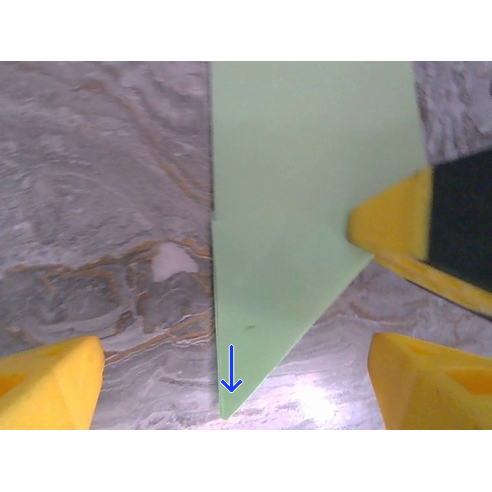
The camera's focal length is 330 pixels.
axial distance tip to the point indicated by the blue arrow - 4.2 cm
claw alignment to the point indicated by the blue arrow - left 0.1 cm / down 6.8 cm
